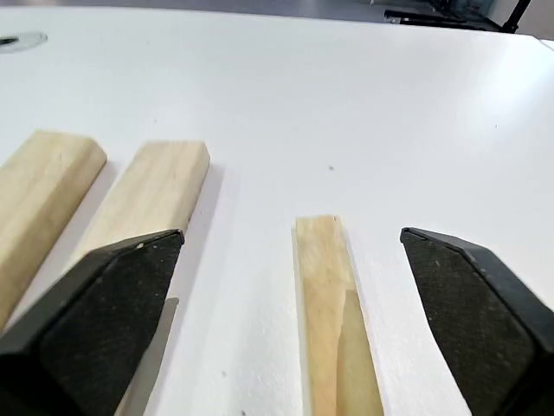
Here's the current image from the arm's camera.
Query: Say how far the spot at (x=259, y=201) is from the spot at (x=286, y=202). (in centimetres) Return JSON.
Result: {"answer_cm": 1.7}
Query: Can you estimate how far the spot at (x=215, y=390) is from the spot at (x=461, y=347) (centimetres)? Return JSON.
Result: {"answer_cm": 9.1}
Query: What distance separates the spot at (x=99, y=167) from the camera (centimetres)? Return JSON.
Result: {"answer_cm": 17.1}
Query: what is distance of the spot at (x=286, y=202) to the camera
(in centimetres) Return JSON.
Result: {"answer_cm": 16.9}
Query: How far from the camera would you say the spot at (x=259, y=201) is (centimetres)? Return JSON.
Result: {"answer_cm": 16.8}
